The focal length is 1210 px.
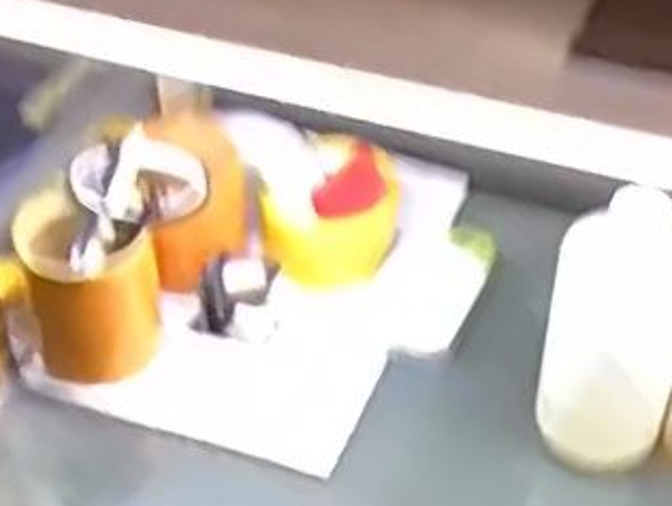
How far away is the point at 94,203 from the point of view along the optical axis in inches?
29.70

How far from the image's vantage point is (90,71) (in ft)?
3.25

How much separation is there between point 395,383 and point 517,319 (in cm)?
9.6

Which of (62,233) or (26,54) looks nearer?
(62,233)

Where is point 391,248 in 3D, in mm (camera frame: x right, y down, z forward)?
(38, -3, 822)

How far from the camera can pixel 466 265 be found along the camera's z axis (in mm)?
827

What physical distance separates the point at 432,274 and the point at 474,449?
0.12m

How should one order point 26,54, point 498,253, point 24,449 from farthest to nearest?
point 26,54, point 498,253, point 24,449

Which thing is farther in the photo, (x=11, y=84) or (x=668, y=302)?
(x=11, y=84)

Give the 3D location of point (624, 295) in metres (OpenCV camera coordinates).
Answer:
(0.154, 0.023, 0.650)

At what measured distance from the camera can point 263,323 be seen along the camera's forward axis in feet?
2.63

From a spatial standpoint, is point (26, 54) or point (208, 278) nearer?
point (208, 278)

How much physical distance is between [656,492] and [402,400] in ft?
0.60

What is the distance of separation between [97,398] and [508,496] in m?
0.28

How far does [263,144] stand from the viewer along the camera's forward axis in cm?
90.1

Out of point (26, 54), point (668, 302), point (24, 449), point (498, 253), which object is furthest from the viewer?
point (26, 54)

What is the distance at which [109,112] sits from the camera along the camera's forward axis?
3.048ft

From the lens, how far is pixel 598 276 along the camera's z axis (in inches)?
25.48

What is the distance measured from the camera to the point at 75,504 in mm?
747

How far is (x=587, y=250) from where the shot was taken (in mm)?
644

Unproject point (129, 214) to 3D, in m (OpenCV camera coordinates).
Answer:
(-0.130, -0.024, 0.759)

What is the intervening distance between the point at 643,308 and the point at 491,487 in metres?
0.21
